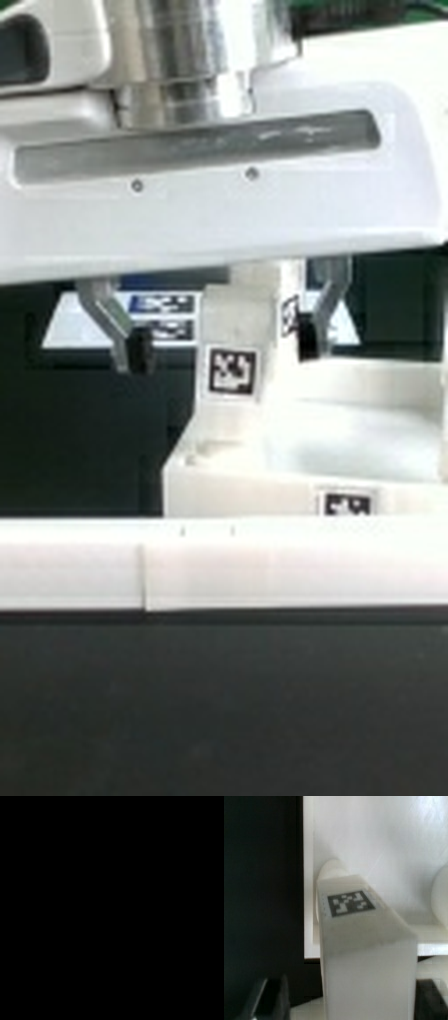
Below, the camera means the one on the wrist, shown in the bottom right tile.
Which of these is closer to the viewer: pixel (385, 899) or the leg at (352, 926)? It's the leg at (352, 926).
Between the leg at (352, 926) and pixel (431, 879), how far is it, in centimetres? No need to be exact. It's about 13 centimetres.
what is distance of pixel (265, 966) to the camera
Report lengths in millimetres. That's 155 millimetres.
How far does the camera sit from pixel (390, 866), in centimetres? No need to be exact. Close to 15 centimetres.
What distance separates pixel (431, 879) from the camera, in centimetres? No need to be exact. Maybe 16 centimetres.
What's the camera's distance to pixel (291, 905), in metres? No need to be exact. Roughly 0.15 metres.
